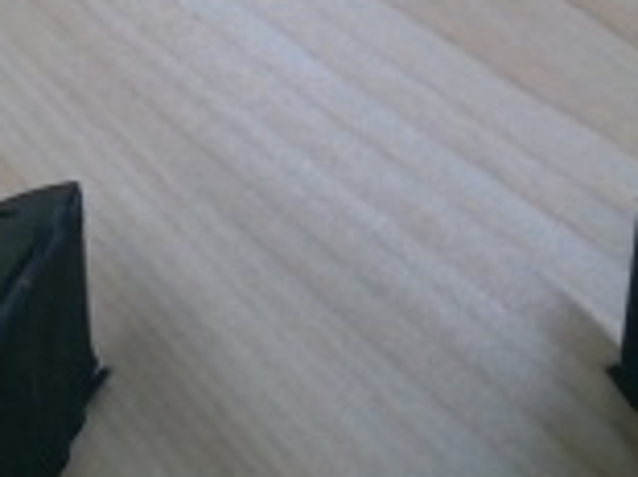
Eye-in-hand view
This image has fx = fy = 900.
camera-to-spot at pixel (109, 22) distance (centimeters): 13.2
the spot at pixel (409, 372) range from camera (centimeters): 11.0
the spot at pixel (327, 63) camera range (centimeters): 13.0
lens-to-spot at pixel (51, 34) distance (centimeters): 13.1
camera-to-spot at pixel (232, 71) distance (centimeters): 12.9
the spot at pixel (236, 178) distance to camera (centimeters): 12.1
